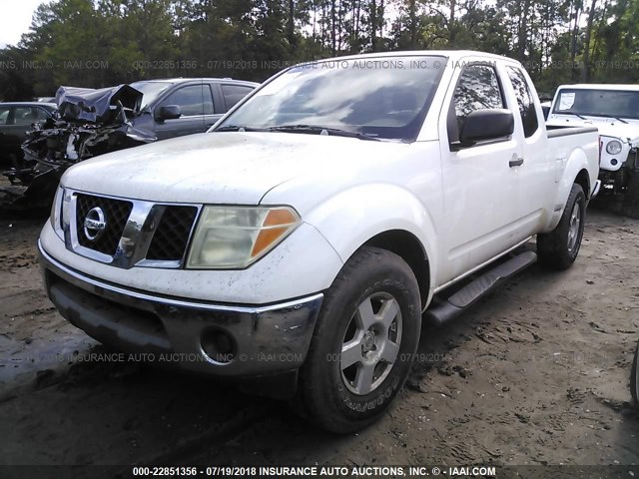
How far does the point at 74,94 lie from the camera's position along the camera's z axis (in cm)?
750

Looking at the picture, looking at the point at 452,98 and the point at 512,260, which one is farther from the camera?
the point at 512,260

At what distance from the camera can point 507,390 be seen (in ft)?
9.33

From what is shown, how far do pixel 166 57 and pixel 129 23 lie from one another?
327 cm

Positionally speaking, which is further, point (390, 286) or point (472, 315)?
point (472, 315)

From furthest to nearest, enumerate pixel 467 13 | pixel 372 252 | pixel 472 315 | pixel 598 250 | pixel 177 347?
pixel 467 13, pixel 598 250, pixel 472 315, pixel 372 252, pixel 177 347

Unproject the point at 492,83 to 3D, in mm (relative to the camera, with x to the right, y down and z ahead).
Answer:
(1255, -1132, 3609)

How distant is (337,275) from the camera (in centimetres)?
208

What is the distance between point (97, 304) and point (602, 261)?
5087 millimetres

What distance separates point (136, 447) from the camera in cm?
227

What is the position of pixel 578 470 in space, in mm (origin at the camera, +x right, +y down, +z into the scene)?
(1151, 1027, 2213)

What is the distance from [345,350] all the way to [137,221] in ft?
3.40

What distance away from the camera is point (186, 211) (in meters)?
1.96

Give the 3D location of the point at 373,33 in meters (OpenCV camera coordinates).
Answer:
(4.37, -16.54, 39.97)

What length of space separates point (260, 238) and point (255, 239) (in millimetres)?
19

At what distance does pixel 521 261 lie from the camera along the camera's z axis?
396 centimetres

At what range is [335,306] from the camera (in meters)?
2.03

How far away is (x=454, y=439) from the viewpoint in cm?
242

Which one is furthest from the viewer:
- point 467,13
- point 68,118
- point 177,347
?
point 467,13

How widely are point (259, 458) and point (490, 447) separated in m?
1.09

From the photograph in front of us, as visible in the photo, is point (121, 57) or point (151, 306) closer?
point (151, 306)

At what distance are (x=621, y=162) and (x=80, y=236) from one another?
790 cm

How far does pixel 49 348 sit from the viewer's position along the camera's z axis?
322cm
